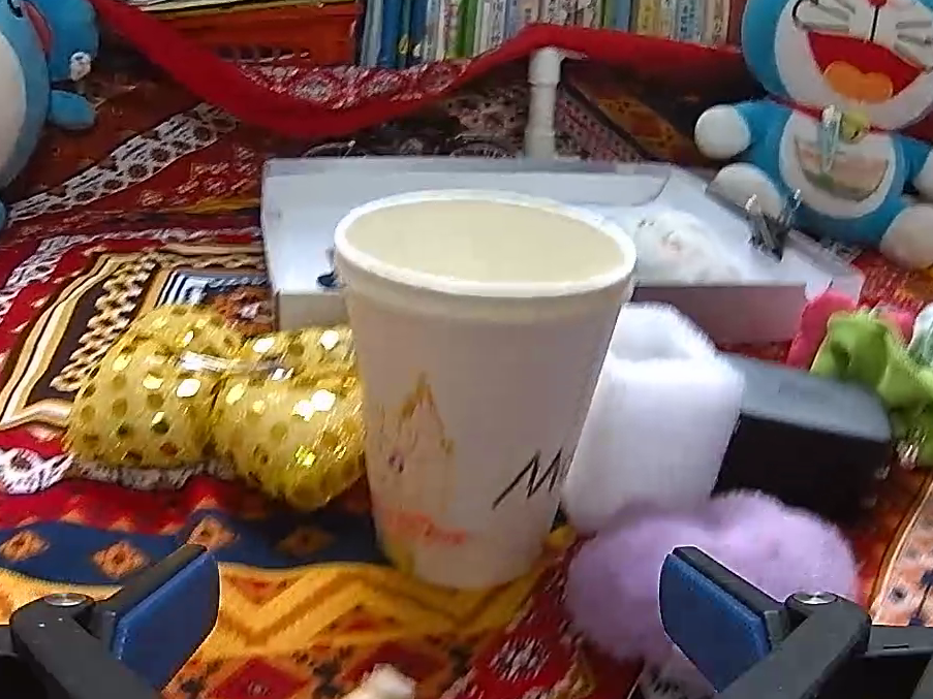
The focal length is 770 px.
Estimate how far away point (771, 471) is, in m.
0.248
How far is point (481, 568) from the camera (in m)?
0.214
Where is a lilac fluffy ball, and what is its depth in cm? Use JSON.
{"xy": [773, 545], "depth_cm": 18.2}
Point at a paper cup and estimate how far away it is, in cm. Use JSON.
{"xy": [480, 303], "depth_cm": 16.7}
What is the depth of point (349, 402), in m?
0.240
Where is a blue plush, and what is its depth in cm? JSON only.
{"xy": [848, 32], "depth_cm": 45.6}
